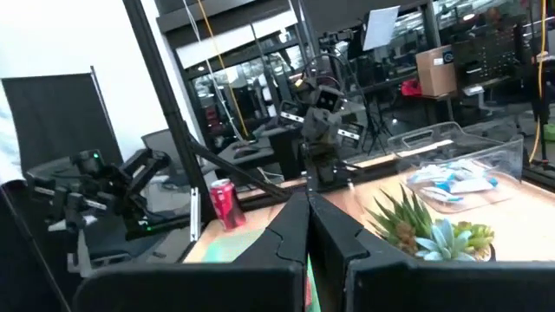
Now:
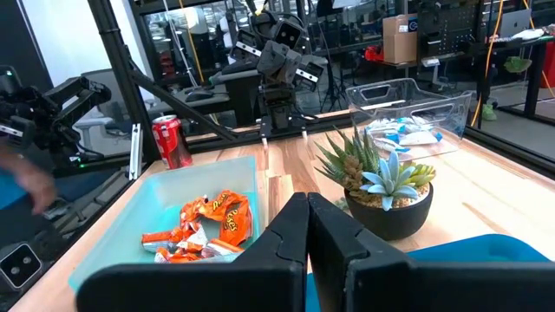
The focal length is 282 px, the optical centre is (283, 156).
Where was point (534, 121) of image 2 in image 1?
out of view
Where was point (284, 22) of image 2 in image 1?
[322, 89]
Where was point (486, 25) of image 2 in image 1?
[530, 46]
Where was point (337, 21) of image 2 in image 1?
[369, 58]
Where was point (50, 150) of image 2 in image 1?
[123, 216]
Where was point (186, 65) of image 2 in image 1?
[228, 116]
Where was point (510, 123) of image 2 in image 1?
out of view
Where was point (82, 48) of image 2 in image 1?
[142, 115]
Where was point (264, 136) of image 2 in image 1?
[311, 191]
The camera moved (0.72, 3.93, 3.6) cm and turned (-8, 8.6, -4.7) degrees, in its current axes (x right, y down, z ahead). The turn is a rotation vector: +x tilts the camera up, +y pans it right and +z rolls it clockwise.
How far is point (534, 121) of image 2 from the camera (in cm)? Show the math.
In image 1: out of view, so can't triangulate
Estimated depth ≈ 269.7 cm
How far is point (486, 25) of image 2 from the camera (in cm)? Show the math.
In image 1: (530, 46)
Lens distortion: small
Without the rotation = (530, 46) rotated by (8, -8.6, 4.7) degrees = (484, 32)
Parallax in y = 32 - 25 = 7 px, too small to triangulate
Estimated depth ≈ 219.0 cm
